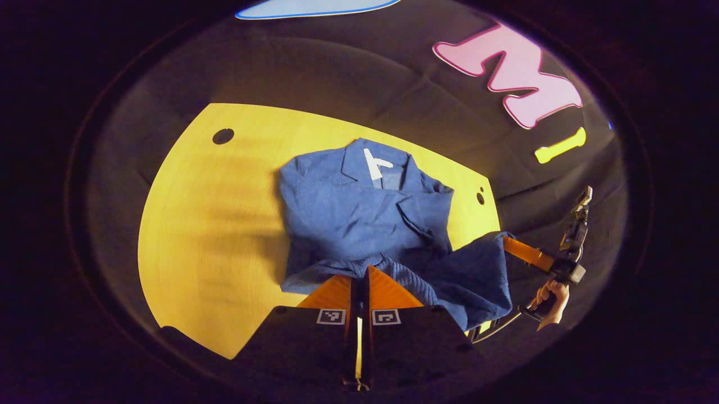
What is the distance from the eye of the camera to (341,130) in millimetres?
427

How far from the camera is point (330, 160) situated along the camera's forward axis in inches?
14.91

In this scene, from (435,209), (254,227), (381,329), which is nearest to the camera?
(381,329)

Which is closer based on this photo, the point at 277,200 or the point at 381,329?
the point at 381,329

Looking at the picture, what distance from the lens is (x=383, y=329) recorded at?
0.199ft

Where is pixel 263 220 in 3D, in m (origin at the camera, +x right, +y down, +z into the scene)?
(-0.181, 0.030, 0.303)

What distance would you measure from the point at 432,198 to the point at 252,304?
0.496 meters

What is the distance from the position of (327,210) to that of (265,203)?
0.124m

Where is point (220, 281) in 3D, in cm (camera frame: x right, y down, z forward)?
(-25.4, 15.5, 22.7)

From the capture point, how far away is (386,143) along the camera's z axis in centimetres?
47.8

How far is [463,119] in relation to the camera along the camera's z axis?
0.351 meters

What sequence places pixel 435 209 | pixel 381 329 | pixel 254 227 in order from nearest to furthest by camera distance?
pixel 381 329 < pixel 254 227 < pixel 435 209

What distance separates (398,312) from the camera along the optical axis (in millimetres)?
72

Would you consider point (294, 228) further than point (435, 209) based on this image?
No

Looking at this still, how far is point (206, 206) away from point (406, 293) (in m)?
0.376

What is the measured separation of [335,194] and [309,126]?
0.724 ft

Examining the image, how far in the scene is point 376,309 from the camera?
0.080 metres

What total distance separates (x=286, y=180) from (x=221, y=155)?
0.629 feet

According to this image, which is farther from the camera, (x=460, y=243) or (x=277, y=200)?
(x=460, y=243)

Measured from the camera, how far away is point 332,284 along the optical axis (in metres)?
0.112

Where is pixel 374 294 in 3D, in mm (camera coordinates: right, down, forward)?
(9, 61, 98)

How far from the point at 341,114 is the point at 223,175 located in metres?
0.330

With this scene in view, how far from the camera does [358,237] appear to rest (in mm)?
331
